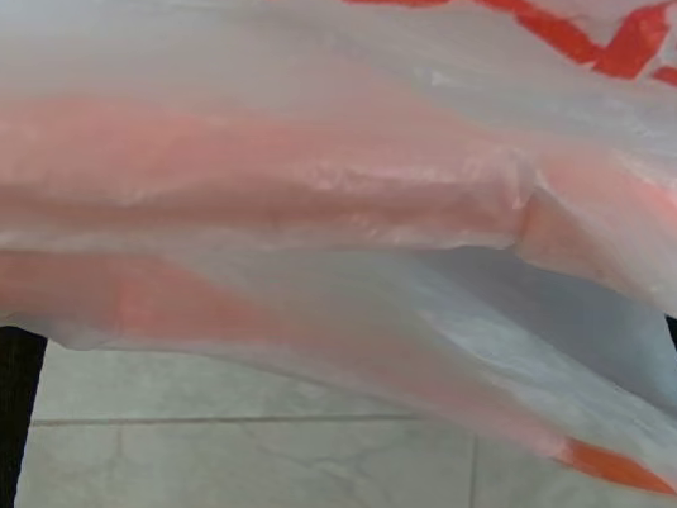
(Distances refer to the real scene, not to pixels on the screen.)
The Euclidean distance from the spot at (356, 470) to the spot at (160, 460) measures 104 mm.
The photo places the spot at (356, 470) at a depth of 434 mm.
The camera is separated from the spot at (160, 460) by 415 mm.
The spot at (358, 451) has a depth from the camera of 433 mm.
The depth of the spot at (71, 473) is 408 mm.
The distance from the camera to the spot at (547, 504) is 456 mm.
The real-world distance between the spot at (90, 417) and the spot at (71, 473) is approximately 31 mm.
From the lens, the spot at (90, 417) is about 407 mm away.
